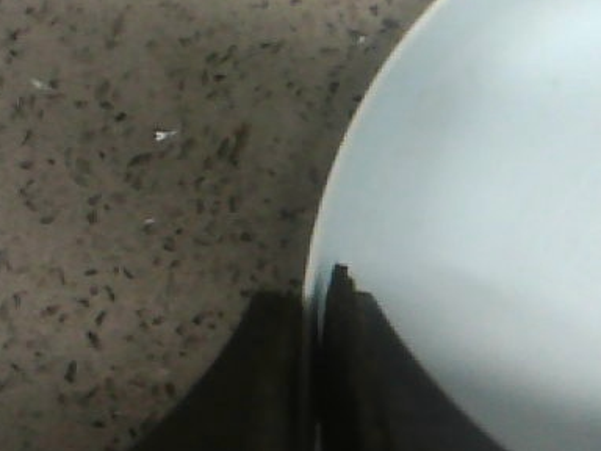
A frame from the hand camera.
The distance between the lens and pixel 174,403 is 138 mm.
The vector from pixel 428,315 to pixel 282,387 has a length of 59 mm.
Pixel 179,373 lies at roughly 139 mm from the camera.
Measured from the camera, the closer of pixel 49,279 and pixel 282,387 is pixel 282,387.
